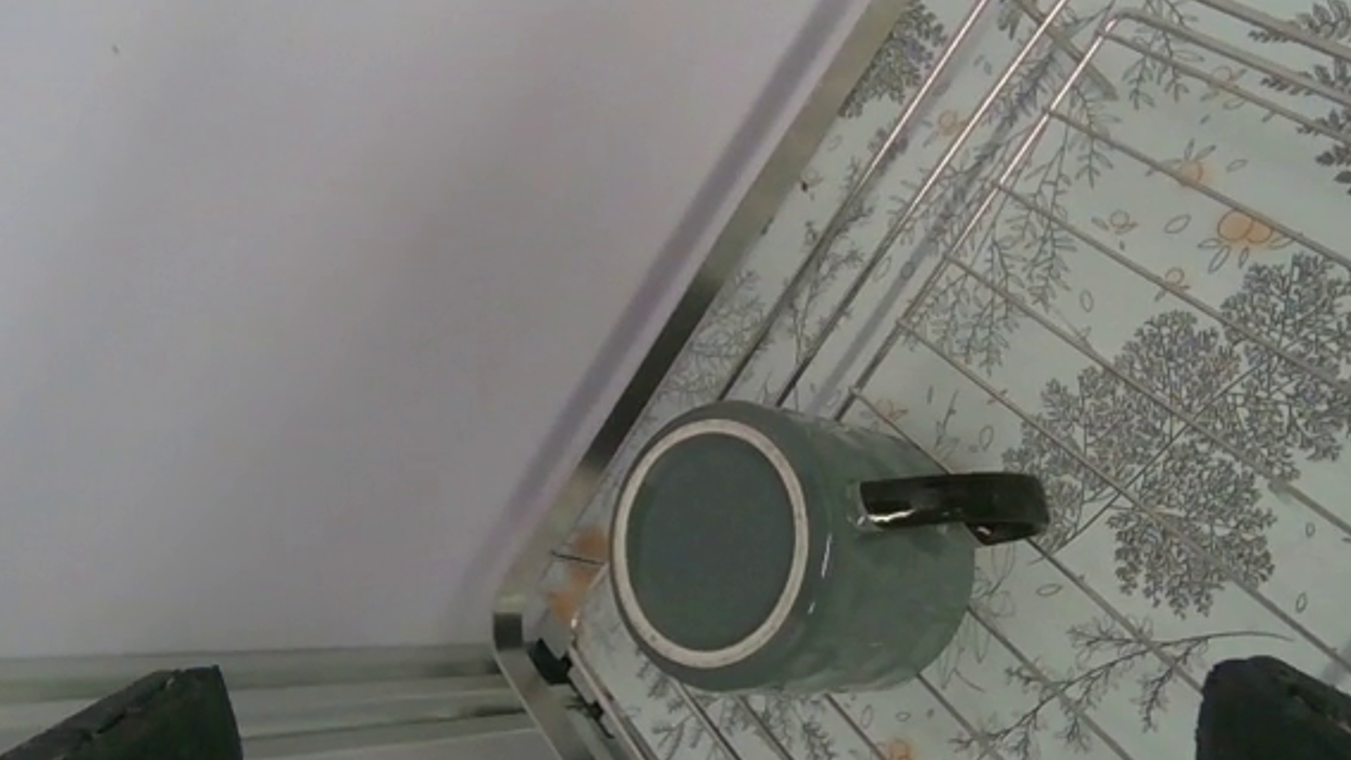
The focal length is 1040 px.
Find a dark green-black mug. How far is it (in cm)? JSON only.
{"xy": [785, 553], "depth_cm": 28.3}
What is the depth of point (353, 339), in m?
0.365
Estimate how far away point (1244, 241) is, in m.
0.330
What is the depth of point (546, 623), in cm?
49.5
